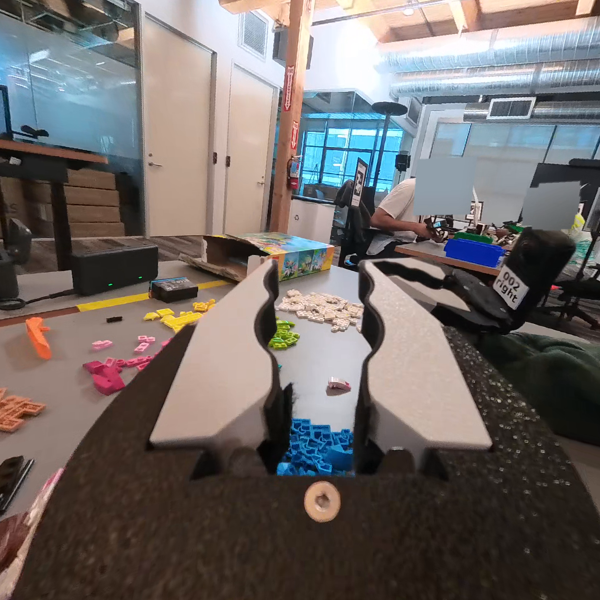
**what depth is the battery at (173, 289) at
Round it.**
44 cm

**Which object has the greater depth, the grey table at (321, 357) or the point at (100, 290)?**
The point at (100, 290)

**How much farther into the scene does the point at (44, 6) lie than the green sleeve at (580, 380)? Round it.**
245 cm

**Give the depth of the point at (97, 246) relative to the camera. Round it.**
330 cm

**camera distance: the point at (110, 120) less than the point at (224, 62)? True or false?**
True

